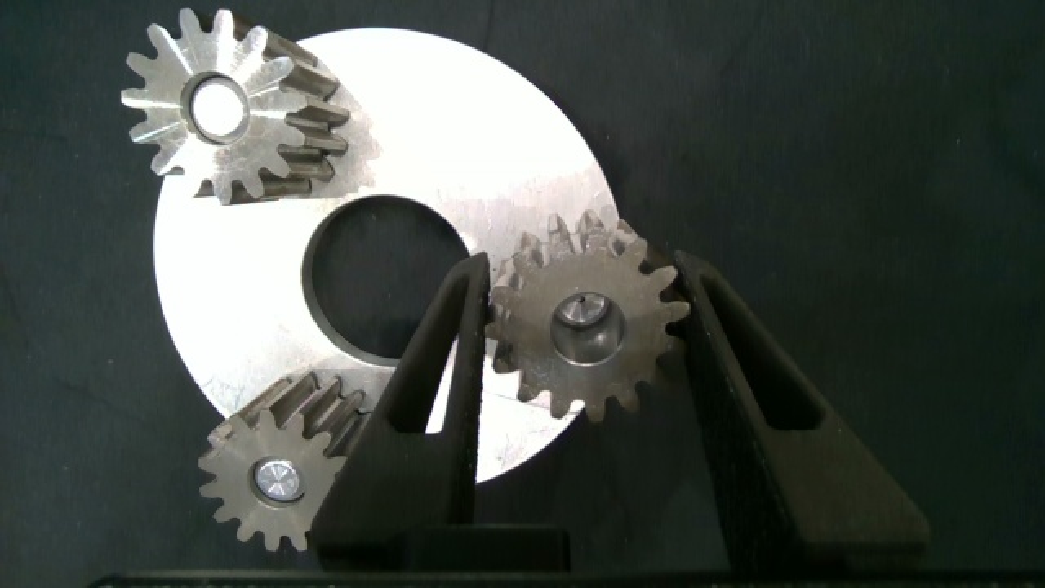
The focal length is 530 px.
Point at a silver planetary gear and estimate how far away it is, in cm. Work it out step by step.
Pixel: (582, 312)
Endpoints: (527, 400), (637, 236)
Apparent span = sqrt((637 - 527)**2 + (400 - 236)**2) = 197 px
True span ~ 4.1 cm
Distance from the camera = focal length * true span / apparent span = 530 * 4.1 / 197 = 11.0 cm
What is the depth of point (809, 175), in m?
0.151
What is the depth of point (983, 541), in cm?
17.7
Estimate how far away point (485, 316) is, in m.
0.109
